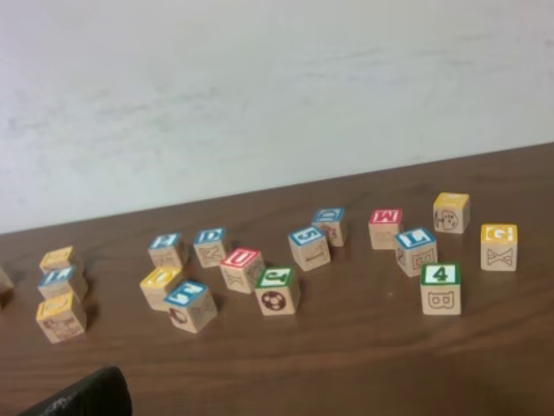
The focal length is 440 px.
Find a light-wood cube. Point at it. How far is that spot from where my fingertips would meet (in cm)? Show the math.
Where the fingertips would meet: at (341, 403), depth ~ 9.5 cm
Light-wood cube: at (499, 258), depth ~ 38.0 cm
Ahead = object depth - fingertip depth = 38.0 - 9.5 = 28.5 cm
Right of the fingertips ~ 13.6 cm
Down from the fingertips ~ -2.1 cm
Straight-line distance = sqrt(ahead**2 + right**2 + down**2) = sqrt(28.5**2 + 13.6**2 + (-2.1)**2) = 31.6 cm
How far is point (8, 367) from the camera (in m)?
0.385
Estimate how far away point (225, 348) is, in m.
0.359
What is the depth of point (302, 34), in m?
0.530
